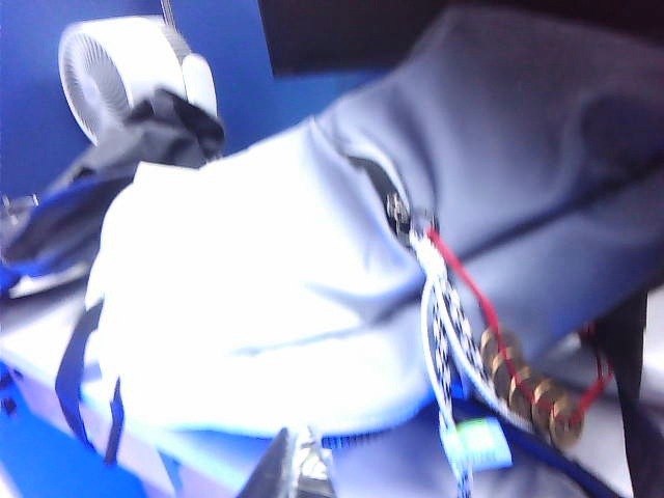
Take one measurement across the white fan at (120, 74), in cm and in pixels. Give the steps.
Real span ≈ 23.3 cm
Endpoints: (63, 88), (200, 56)
Span in the image = √((200 - 63)² + (88 - 56)²) = 141 px
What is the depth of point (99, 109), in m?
0.766
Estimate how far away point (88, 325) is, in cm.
40.0
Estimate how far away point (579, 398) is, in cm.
27.1
